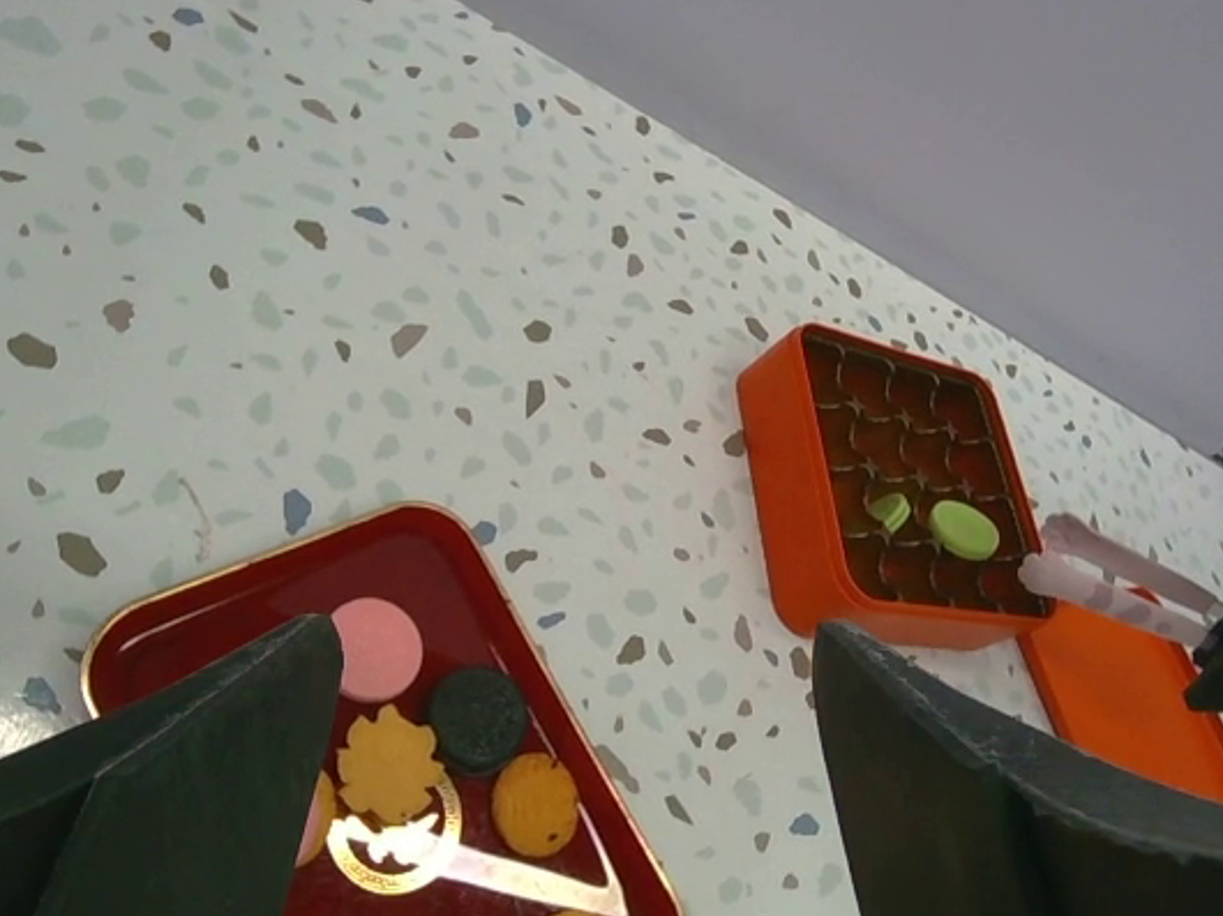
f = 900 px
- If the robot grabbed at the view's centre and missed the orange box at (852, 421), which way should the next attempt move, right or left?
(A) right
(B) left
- (A) right
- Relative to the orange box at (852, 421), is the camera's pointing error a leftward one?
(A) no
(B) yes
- (B) yes
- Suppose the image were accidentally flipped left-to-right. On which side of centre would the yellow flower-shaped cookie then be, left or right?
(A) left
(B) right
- (B) right
